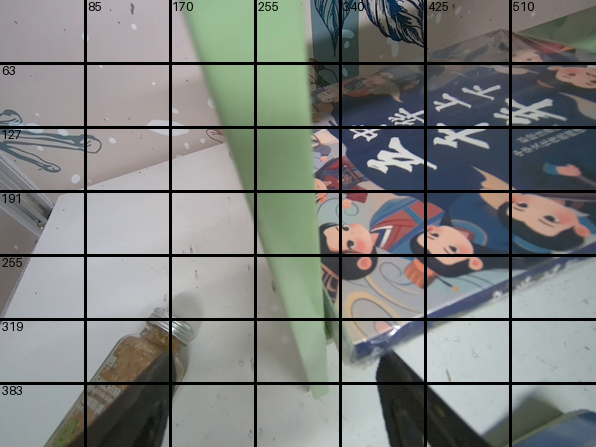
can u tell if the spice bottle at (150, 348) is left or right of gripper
left
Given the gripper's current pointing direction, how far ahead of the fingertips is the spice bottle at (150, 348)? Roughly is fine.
approximately 8 cm
